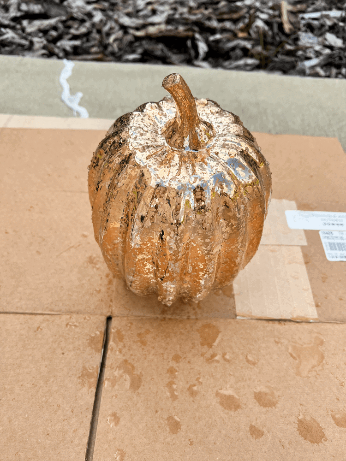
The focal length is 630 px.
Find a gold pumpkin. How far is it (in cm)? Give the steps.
Pixel: (179, 197)
Endpoints: (170, 304), (182, 79)
Size in the image = sqrt((182 - 170)^2 + (304 - 79)^2) = 225 px
Physical size ≈ 17.6 cm
Depth = focal length * physical size / size in the image = 630 * 17.6 / 225 = 49.3 cm
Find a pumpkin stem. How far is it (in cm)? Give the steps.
Pixel: (185, 117)
Endpoints: (172, 74), (194, 150)
Size in the image = sqrt((194 - 172)^2 + (150 - 74)^2) = 79 px
Physical size ≈ 6.1 cm
Depth = focal length * physical size / size in the image = 630 * 6.1 / 79 = 48.6 cm
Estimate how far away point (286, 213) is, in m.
0.650
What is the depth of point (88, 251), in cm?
60.4
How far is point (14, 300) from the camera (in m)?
0.561
